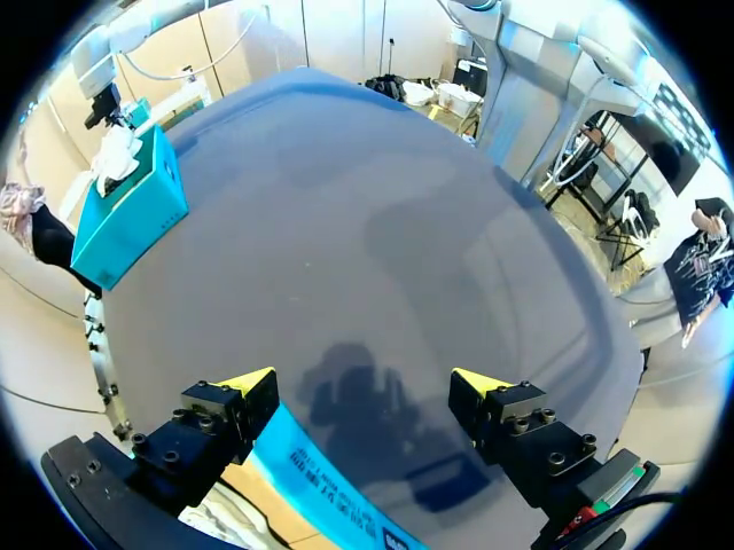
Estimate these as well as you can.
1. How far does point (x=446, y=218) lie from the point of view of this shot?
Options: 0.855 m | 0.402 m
0.402 m
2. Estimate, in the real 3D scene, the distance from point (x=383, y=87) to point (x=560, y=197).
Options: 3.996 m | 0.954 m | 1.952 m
1.952 m
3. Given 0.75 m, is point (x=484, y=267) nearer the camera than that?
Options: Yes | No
Yes
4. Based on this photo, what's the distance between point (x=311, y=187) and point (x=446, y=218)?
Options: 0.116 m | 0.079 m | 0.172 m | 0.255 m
0.255 m
